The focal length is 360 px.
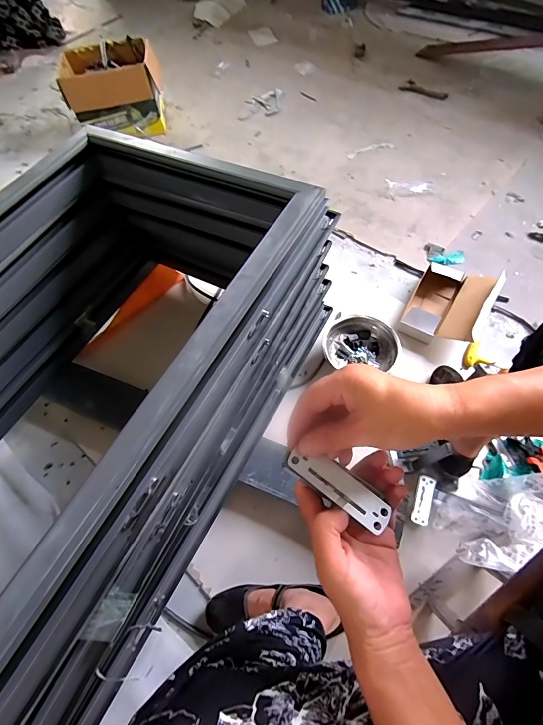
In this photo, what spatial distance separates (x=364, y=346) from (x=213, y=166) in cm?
54.0

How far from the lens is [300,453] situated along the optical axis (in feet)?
1.002

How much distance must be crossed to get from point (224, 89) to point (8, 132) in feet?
3.226

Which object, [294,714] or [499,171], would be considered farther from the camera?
[499,171]

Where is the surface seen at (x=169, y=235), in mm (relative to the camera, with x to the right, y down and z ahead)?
(-248, -309, 874)

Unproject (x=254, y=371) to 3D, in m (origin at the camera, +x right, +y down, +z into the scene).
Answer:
(-0.028, 0.014, 0.583)

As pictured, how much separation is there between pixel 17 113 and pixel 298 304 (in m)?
1.880

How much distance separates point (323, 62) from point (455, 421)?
2184 mm

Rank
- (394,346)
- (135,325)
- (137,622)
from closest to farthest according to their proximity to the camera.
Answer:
(137,622) < (394,346) < (135,325)

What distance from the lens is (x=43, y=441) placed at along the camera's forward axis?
2.858 feet

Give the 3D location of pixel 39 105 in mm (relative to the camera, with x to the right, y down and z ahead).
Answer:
(-1064, -1174, 1648)

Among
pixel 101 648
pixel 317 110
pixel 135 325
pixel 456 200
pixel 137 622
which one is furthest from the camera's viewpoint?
pixel 317 110

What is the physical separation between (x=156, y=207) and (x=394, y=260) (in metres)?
0.691

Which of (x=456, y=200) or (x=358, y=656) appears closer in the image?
(x=358, y=656)

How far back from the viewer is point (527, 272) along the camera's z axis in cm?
104.0

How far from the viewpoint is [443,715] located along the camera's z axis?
0.249 meters

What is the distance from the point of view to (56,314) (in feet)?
2.739

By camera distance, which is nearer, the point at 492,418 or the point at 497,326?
the point at 492,418

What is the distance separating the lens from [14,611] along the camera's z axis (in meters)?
0.328

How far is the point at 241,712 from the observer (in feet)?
0.865

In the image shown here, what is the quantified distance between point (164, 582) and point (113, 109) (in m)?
1.631

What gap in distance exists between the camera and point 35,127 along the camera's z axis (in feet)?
5.191

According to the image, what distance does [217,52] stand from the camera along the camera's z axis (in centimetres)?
185.6
